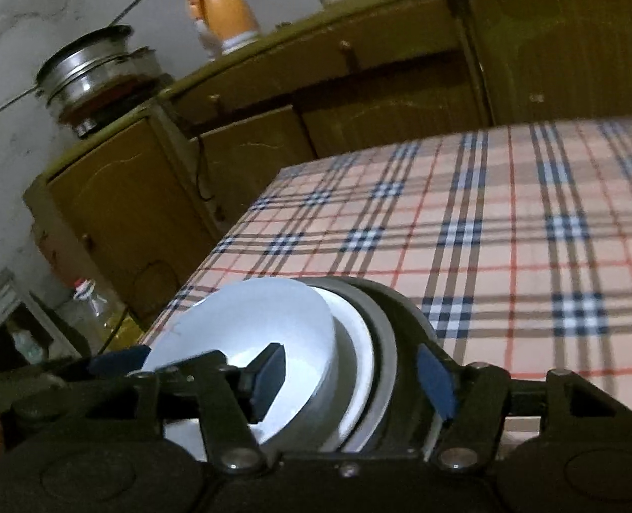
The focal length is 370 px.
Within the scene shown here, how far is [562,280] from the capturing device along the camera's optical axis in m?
0.23

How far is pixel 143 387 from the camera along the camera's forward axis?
0.08m

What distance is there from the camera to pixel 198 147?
960 millimetres

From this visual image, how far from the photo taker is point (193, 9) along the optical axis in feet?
2.49

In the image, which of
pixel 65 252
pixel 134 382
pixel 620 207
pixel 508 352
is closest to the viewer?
pixel 134 382

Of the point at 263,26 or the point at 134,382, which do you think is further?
the point at 263,26

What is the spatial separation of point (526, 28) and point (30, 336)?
65.52 inches

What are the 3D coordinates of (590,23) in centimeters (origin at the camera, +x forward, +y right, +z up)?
(39.3, 43.0, 38.4)

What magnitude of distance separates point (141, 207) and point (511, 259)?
3.304 feet

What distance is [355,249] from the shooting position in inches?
14.70

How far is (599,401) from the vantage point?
0.06 m

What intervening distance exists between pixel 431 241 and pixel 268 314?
0.19 meters

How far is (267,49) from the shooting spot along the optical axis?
2.260 ft

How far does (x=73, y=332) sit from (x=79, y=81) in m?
1.17

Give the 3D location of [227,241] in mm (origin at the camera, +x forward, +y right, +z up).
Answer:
(495, -119, 20)

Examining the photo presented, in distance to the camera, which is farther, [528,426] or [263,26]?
[263,26]

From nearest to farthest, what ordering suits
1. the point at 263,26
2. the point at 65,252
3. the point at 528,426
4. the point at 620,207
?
the point at 528,426 < the point at 620,207 < the point at 263,26 < the point at 65,252

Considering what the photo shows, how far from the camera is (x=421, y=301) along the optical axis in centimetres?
28.6

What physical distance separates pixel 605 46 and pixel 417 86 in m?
0.36

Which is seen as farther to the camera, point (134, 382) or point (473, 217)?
point (473, 217)

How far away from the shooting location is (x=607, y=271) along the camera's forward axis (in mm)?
220

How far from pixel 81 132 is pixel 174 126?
315 millimetres

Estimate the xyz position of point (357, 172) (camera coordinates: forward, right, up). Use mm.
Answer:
(524, 58, 120)
